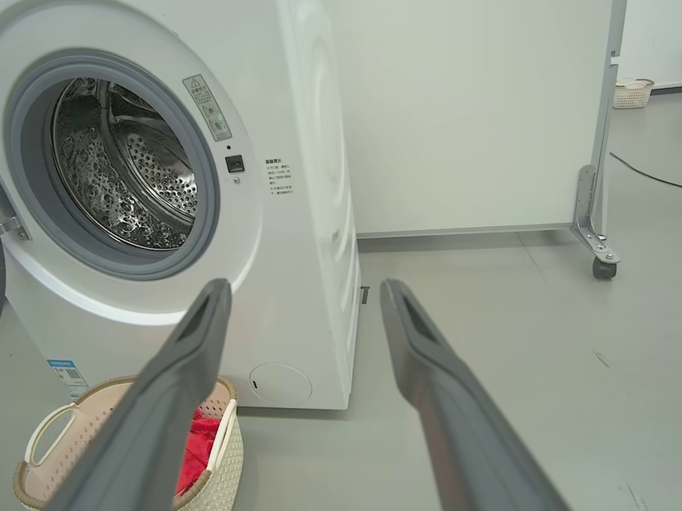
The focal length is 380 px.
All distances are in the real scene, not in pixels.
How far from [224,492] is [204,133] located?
0.477 metres

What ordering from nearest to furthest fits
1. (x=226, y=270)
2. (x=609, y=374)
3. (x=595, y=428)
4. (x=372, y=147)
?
(x=226, y=270)
(x=595, y=428)
(x=609, y=374)
(x=372, y=147)

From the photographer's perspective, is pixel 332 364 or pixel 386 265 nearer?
pixel 332 364

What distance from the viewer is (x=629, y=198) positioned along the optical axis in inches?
55.64

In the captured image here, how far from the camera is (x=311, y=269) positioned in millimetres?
522

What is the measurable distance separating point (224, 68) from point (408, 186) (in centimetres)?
73.8

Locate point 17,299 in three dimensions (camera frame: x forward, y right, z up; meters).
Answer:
(0.600, -0.577, -0.076)

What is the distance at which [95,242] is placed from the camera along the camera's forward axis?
59.9cm

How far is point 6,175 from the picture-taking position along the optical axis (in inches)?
20.36

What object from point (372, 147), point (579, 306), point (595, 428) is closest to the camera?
point (595, 428)

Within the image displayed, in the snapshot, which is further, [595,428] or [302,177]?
[595,428]

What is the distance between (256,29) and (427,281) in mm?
786

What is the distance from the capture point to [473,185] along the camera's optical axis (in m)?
1.083

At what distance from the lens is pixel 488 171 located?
1.063 metres

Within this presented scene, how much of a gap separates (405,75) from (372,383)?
0.720 meters

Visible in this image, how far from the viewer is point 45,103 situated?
502 millimetres

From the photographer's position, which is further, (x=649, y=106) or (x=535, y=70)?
(x=649, y=106)

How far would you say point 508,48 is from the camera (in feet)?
3.053

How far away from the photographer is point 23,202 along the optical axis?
0.534 metres

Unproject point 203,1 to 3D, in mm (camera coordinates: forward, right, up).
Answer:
(403, -147, 268)

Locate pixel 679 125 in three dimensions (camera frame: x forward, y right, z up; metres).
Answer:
(2.206, 1.734, 0.670)

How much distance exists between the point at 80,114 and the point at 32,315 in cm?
37.0

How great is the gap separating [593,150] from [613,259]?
0.881 feet
